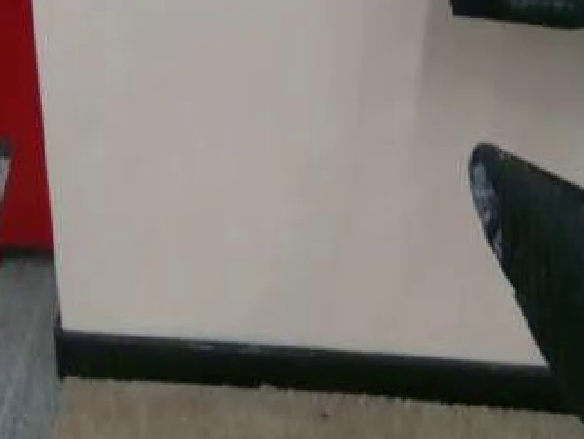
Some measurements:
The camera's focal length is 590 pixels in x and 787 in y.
- Work out which of pixel (x=2, y=274) and pixel (x=452, y=184) is closer to the camera. Tell me briefly.
- Should be pixel (x=452, y=184).
- Work out which of pixel (x=93, y=109) and pixel (x=352, y=274) is closer to the camera. Tell me briefly.
- Should be pixel (x=93, y=109).
- What's the depth to pixel (x=320, y=193)? Tell me briefly.
- The depth is 0.662 meters.
